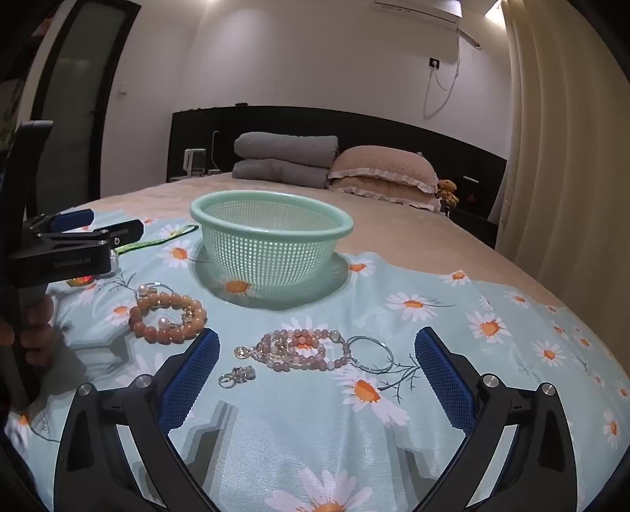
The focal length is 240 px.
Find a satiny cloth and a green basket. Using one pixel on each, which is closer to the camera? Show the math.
Satiny cloth: at (298, 440), depth: about 11.0 cm
Green basket: at (267, 239), depth: about 21.3 cm
Comparison: 11.0 < 21.3
Answer: satiny cloth
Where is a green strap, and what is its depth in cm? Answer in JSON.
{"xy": [189, 228], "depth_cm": 36.4}
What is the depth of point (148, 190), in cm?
78.4
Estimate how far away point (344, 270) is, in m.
0.319
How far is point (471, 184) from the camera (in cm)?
150.0
